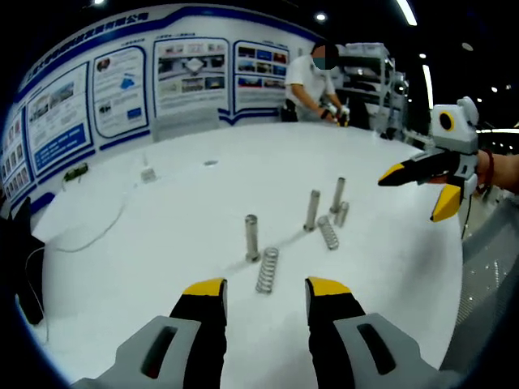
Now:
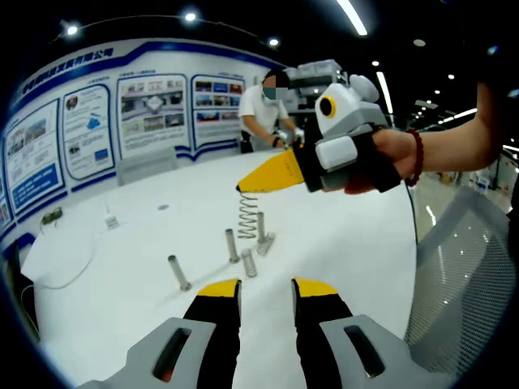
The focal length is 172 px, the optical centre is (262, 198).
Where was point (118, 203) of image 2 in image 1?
[154, 157]
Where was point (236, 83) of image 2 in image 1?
[280, 53]
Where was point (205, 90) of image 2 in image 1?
[248, 56]
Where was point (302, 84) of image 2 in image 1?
[348, 63]
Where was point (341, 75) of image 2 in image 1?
[389, 60]
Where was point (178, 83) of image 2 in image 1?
[220, 46]
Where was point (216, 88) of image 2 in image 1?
[260, 55]
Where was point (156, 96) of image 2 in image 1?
[196, 58]
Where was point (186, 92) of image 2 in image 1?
[228, 57]
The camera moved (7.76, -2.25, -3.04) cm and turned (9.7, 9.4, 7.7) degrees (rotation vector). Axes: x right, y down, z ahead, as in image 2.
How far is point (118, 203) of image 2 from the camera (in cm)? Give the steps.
Match in image 1: (154, 157)
Lens distortion: too large to triangulate
Depth by eye ≈ 51.0 cm
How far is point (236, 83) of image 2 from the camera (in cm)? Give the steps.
Match in image 1: (280, 53)
Lens distortion: too large to triangulate
Depth by eye ≈ 231.5 cm
